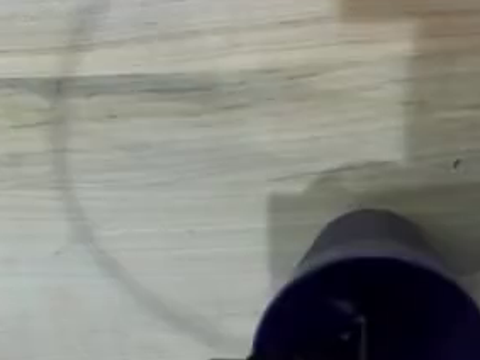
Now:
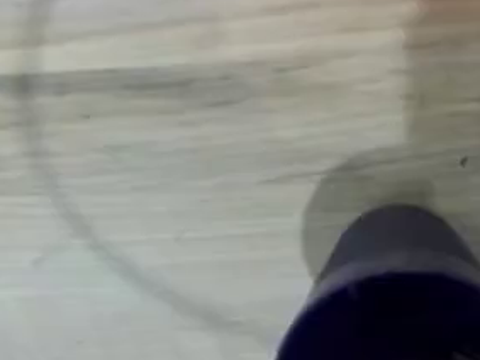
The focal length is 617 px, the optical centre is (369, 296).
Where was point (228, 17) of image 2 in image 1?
[245, 29]
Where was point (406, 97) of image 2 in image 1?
[405, 104]
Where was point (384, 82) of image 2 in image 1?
[385, 90]
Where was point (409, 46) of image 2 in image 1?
[408, 58]
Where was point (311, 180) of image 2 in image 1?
[316, 179]
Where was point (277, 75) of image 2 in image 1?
[287, 82]
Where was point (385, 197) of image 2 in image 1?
[385, 196]
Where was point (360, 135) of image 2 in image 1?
[362, 137]
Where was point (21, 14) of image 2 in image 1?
[58, 23]
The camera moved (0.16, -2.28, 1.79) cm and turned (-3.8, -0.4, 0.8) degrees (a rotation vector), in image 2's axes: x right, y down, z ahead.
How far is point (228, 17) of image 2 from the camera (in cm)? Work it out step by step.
Match in image 1: (245, 29)
Lens distortion: small
Corrected for the turn = (245, 29) rotated by (3.8, 0.4, -0.8) degrees = (242, -19)
Parallax in y = -19 − 17 = -36 px
Pixels from centre = -19 − 296 = -315 px
Depth = (focal length × move down − pixels from centre × move ahead) / parallax = (617 × (-2.28) − (-315) × 1.79) / (-36) = (-1406.76 − (-563.85)) / (-36) = -842.91 / (-36) = 23.4 cm
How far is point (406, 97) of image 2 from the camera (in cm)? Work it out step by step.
Match in image 1: (405, 104)
Lens distortion: small
Corrected for the turn = (405, 104) rotated by (3.8, 0.4, -0.8) degrees = (407, 57)
Parallax in y = 57 − 97 = -40 px
Pixels from centre = 57 − 296 = -239 px
Depth = (focal length × move down − pixels from centre × move ahead) / parallax = (617 × (-2.28) − (-239) × 1.79) / (-40) = (-1406.76 − (-427.81)) / (-40) = -978.95 / (-40) = 24.5 cm
